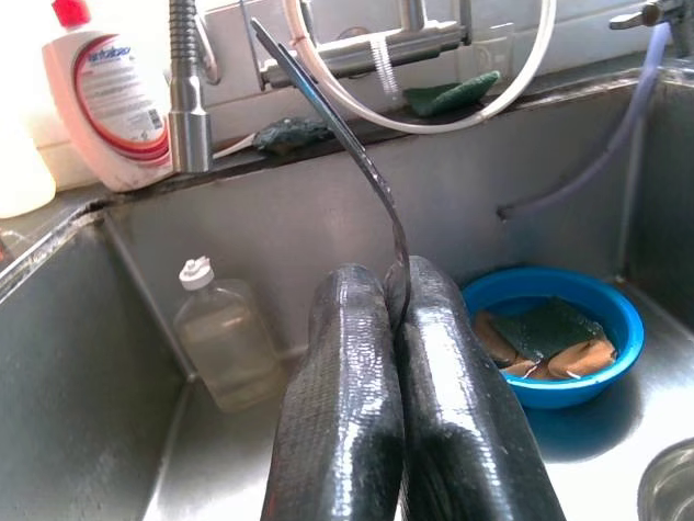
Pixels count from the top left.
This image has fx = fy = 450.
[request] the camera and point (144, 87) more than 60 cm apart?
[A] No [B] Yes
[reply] A
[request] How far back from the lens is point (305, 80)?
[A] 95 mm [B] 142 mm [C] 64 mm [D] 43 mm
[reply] C
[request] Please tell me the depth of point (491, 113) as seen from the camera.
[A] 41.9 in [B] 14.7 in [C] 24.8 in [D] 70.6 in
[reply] B
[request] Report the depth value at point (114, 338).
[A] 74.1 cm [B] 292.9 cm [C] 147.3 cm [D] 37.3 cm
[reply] D
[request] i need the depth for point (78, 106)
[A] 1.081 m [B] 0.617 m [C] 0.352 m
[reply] C
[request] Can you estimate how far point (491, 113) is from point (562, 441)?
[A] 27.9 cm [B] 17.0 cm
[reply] A
